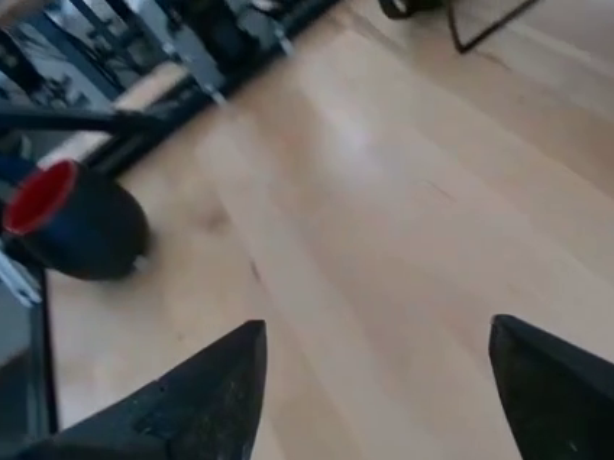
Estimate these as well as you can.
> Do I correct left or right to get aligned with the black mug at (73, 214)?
I'd say left.
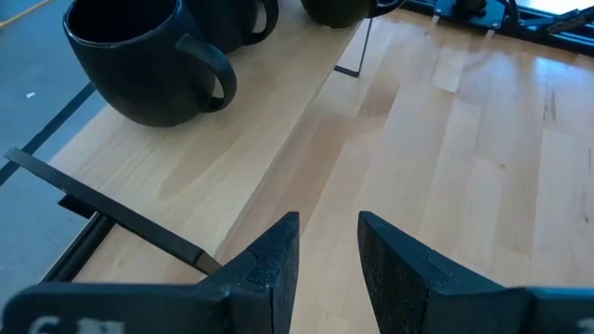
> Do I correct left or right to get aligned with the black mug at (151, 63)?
I'd say left.
